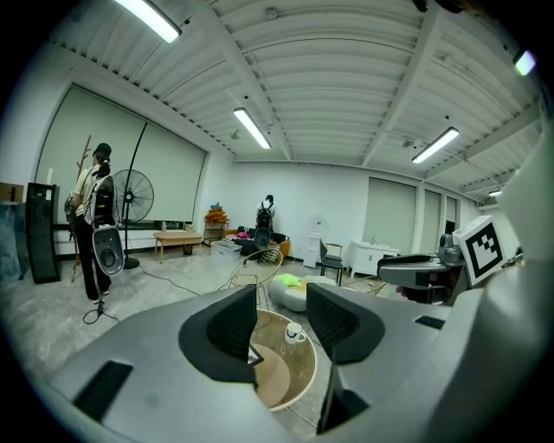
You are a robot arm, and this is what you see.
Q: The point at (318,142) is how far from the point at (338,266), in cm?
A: 249.5 centimetres
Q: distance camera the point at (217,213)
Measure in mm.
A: 3249 millimetres
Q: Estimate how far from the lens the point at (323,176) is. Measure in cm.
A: 311.3 centimetres
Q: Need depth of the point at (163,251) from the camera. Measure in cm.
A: 211.1 centimetres
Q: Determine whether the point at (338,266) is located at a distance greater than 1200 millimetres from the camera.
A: yes
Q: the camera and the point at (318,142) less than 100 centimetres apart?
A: no
